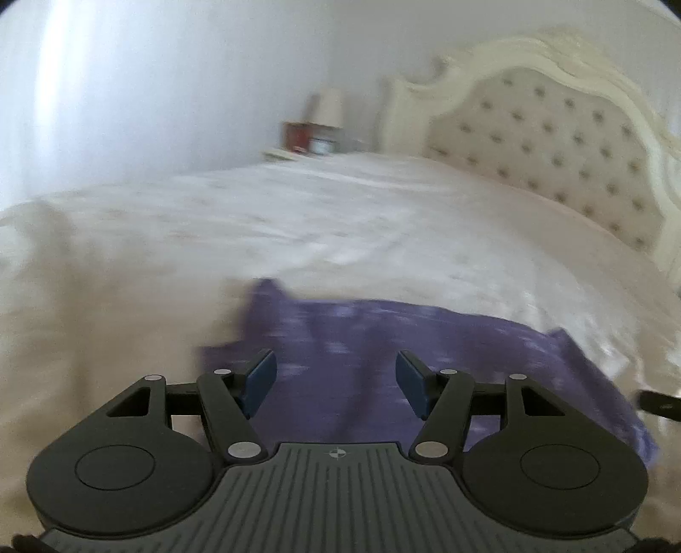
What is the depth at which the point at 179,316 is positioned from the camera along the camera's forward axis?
0.335 metres

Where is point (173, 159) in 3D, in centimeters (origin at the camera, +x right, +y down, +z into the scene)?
(-72.9, -56.0, 119.7)

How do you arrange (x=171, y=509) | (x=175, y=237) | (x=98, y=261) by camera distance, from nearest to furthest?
(x=171, y=509) < (x=98, y=261) < (x=175, y=237)

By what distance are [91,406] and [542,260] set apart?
37.39 inches

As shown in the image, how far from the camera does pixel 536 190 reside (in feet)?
3.844

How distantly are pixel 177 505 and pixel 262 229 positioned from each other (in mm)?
548

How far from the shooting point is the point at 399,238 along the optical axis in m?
0.658

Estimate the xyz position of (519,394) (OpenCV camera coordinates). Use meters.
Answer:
(0.054, 0.033, 0.079)

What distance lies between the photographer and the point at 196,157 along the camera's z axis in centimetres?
129.5

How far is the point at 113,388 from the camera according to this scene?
0.230 m

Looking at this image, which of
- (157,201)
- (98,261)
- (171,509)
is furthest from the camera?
(157,201)

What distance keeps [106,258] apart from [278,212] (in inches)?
14.21

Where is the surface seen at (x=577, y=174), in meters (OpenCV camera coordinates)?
(1.046, -0.481, 1.021)

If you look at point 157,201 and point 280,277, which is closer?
point 280,277

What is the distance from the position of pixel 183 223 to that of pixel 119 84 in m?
0.916

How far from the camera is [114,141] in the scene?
0.935 metres

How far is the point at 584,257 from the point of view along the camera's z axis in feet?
2.560

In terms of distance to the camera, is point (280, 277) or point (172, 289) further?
point (280, 277)

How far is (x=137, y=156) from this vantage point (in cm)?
105.2

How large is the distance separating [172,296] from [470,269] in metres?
0.535

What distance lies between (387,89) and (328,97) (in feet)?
1.082

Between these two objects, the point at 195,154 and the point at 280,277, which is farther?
the point at 195,154

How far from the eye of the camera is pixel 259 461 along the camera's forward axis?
0.059 meters
